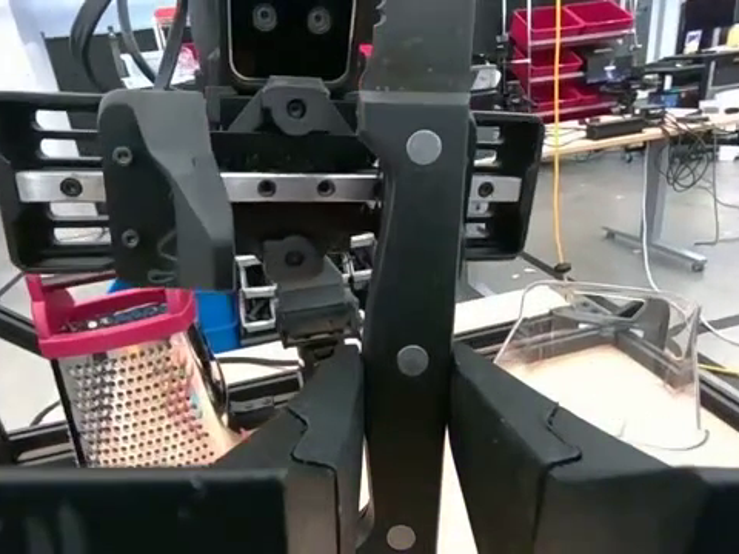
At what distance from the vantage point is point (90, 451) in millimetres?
402

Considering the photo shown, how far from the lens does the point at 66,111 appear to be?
0.154 m

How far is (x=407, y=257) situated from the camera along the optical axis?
9.0cm

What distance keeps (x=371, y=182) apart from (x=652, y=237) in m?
3.357

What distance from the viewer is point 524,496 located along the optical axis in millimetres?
64

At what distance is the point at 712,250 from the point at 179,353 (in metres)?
3.456

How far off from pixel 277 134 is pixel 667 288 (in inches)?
116.63

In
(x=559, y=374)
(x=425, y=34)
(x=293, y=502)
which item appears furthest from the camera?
(x=559, y=374)

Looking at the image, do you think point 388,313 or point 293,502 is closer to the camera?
point 293,502

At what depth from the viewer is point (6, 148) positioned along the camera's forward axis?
0.147 m

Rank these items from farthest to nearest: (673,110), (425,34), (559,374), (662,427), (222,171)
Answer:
(673,110)
(559,374)
(662,427)
(222,171)
(425,34)

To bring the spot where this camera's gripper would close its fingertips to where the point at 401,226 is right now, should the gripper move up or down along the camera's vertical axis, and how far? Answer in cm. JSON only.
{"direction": "up", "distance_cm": 2.8}

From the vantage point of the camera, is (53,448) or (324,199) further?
(53,448)

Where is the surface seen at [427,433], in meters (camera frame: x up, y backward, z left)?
(-0.030, -0.096, -0.011)

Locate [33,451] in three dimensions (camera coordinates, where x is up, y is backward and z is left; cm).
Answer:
(-19.5, -53.5, 37.5)

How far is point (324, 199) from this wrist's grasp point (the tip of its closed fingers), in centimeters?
8.2

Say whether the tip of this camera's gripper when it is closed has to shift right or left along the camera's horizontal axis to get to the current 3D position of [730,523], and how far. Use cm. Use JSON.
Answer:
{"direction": "right", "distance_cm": 1.9}

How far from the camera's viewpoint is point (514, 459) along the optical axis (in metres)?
0.066

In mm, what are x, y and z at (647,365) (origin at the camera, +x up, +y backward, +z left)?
(-104, -591, -326)

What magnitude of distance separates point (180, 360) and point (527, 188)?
12.52 inches

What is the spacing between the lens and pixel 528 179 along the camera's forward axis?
0.189 meters

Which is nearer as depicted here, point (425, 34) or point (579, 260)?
point (425, 34)

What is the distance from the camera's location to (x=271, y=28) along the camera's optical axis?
0.171 m

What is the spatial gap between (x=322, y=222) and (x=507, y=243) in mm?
76

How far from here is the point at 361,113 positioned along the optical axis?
0.087 meters

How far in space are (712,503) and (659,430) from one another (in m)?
0.544

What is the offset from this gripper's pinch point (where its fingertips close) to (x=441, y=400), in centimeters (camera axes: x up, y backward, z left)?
(-0.4, 1.4, -0.7)
